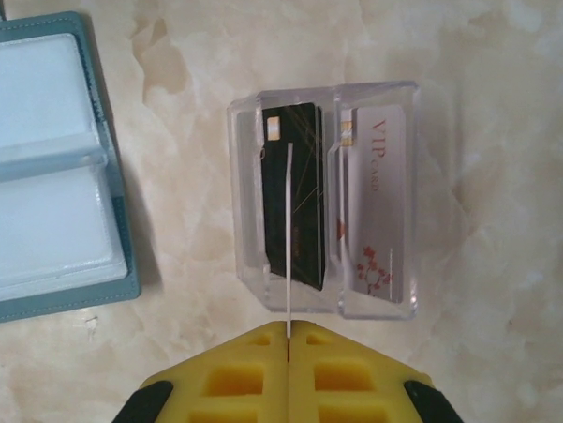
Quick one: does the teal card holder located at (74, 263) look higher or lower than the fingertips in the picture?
In the picture, the teal card holder located at (74, 263) appears higher than the fingertips.
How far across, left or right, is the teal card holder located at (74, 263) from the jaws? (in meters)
The lateral move that lines the hand up with the teal card holder located at (74, 263) is 0.116 meters to the left.
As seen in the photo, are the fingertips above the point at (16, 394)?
Yes.
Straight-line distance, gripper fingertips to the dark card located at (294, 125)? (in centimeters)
Straight-line range from the fingertips to the dark card located at (294, 125): 10.6 centimeters.
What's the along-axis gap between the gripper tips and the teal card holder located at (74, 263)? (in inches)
Along the tool axis, the teal card holder located at (74, 263) sits beyond the tool tip by 3.8 inches.
